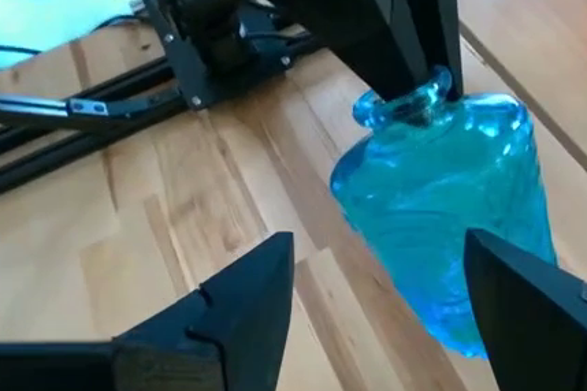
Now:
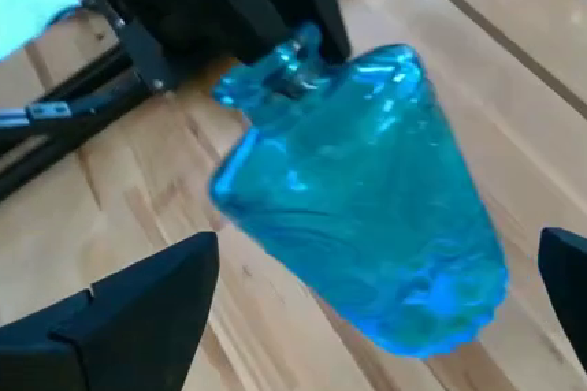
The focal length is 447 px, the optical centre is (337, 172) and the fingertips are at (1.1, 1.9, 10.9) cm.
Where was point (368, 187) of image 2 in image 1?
[473, 209]
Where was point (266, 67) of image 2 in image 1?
[403, 99]
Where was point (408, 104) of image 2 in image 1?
[521, 149]
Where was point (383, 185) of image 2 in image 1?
[486, 210]
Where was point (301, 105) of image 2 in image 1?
[424, 134]
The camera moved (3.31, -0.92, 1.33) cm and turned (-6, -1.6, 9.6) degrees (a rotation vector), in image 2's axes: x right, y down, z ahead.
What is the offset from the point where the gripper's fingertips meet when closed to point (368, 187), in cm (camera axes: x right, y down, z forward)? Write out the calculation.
In image 1: (473, 209)
Lens distortion: small
Without the rotation = (473, 209) rotated by (6, 1.6, -9.6) degrees = (487, 138)
Disparity in x = 487 - 368 = 119 px
Pixels from centre = 487 - 337 = 150 px
Depth = (focal length × move right - pixels from centre × move ahead) / disparity = (447 × 3.31 - 150 × 1.33) / 119 = (1479.57 - 199.5) / 119 = 1280.07 / 119 = 10.8 cm
Right of the camera = (x - centre x) × depth / focal length = (368 - 337) × 10.8 / 447 = 0.7 cm
Down from the camera = (y - centre y) × depth / focal length = (187 - 172) × 10.8 / 447 = 0.4 cm
Offset = (right, down, depth) - fingertips = (0.7, 0.4, 10.8) - (1.1, 1.9, 10.9) = (-0.4, -1.5, -0.1) cm
Would closing now pinch that exact spot? maybe
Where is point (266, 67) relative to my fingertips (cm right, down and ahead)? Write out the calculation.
In image 1: (403, 99)
Lens distortion: small
Without the rotation = (403, 99) rotated by (6, 1.6, -9.6) degrees = (400, 38)
Disparity in x = 400 - 266 = 134 px
Pixels from centre = 400 - 337 = 63 px
Depth = (focal length × move right - pixels from centre × move ahead) / disparity = (447 × 3.31 - 63 × 1.33) / 134 = (1479.57 - 83.79) / 134 = 1395.78 / 134 = 10.4 cm
Right of the camera = (x - centre x) × depth / focal length = (266 - 337) × 10.4 / 447 = -1.7 cm
Down from the camera = (y - centre y) × depth / focal length = (67 - 172) × 10.4 / 447 = -2.4 cm
Offset = (right, down, depth) - fingertips = (-1.7, -2.4, 10.4) - (1.1, 1.9, 10.9) = (-2.8, -4.3, -0.5) cm
Would closing now pinch that exact spot? no
